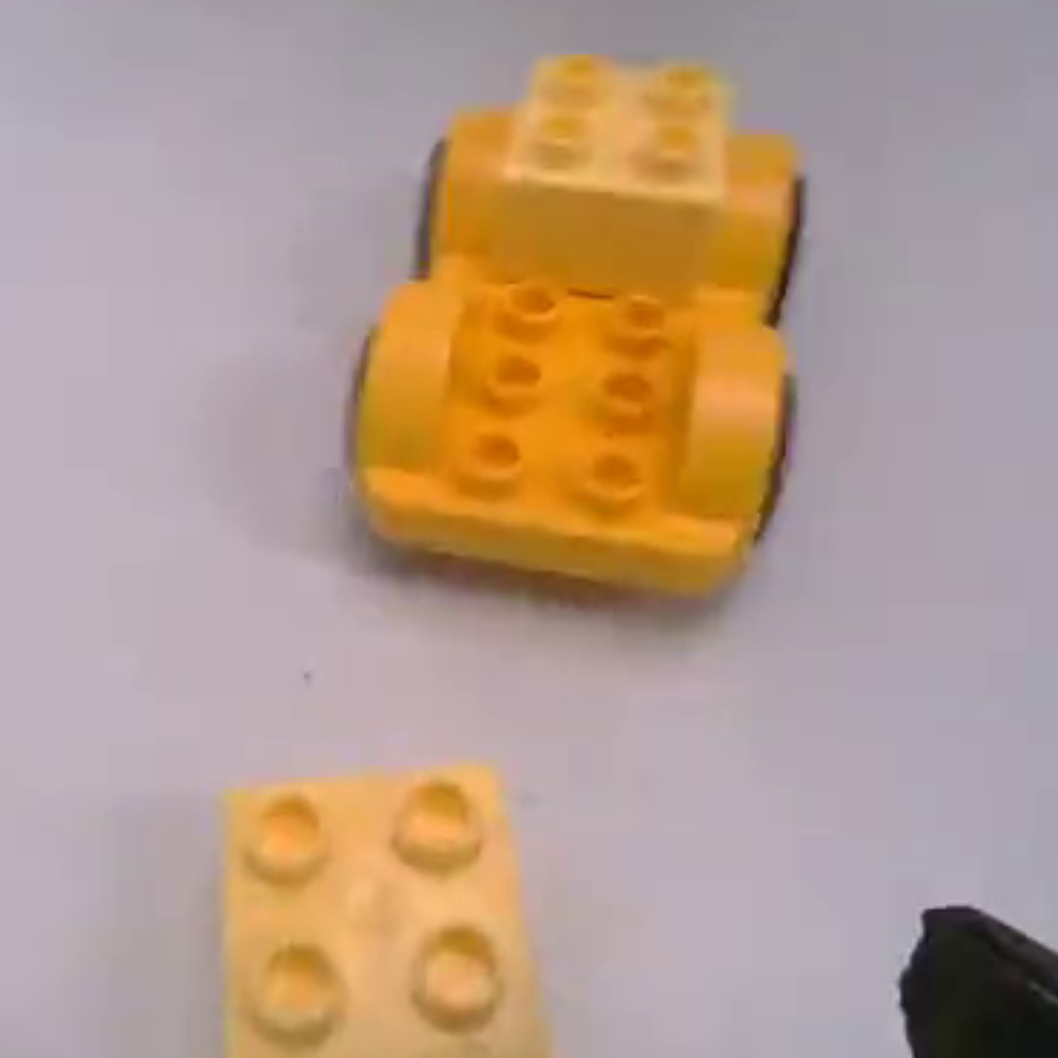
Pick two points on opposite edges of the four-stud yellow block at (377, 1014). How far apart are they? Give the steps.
Actual size ≈ 3.1 cm
Edges: (227, 1024), (539, 1005)
Size in the image = √((539 - 227)² + (1024 - 1005)²) = 313 px
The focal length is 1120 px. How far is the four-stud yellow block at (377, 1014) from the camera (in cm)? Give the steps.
Distance from the camera = focal length × actual size / size in the image = 1120 × 3.1 / 313 = 11.1 cm
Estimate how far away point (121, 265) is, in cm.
21.6
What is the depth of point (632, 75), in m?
0.177
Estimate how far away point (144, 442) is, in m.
0.188
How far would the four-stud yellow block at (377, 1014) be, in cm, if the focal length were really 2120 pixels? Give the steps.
Distance from the camera = focal length × actual size / size in the image = 2120 × 3.1 / 313 = 21.0 cm
